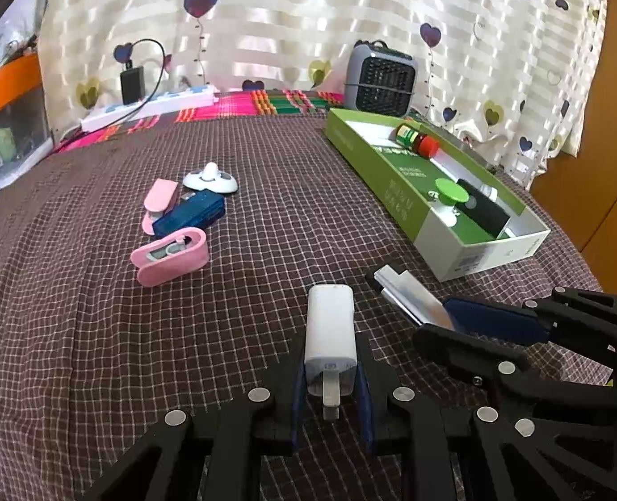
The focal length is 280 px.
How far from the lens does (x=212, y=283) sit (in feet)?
0.493

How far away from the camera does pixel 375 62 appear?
33.7 cm

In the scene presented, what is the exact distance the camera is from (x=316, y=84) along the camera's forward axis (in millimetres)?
510

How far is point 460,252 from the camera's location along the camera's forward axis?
14.8 centimetres

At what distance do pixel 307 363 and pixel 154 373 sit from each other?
7.7 centimetres

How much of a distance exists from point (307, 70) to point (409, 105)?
0.759 ft

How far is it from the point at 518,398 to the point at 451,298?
70 millimetres

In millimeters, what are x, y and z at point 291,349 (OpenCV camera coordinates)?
(-7, 37, 99)

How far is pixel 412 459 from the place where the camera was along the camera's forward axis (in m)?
0.046

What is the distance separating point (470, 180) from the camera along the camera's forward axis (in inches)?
10.93

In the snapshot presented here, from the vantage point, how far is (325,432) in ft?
0.323

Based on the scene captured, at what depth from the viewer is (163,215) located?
0.164 meters

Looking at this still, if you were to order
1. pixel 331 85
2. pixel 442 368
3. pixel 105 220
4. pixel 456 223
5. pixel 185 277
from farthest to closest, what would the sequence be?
1. pixel 331 85
2. pixel 456 223
3. pixel 105 220
4. pixel 185 277
5. pixel 442 368

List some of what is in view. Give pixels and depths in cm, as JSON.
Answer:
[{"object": "white knob", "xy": [211, 180], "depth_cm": 19.3}, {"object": "pink clip", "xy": [172, 257], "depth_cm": 14.0}, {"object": "blue case", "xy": [190, 219], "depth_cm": 16.5}, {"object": "white charger plug", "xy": [330, 329], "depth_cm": 10.0}, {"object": "white power strip", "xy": [149, 110], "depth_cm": 36.2}]

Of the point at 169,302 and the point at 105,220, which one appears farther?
the point at 105,220

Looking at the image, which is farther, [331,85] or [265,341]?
[331,85]

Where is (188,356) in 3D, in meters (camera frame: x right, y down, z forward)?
(-0.059, 0.050, 0.117)

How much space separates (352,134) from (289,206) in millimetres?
110
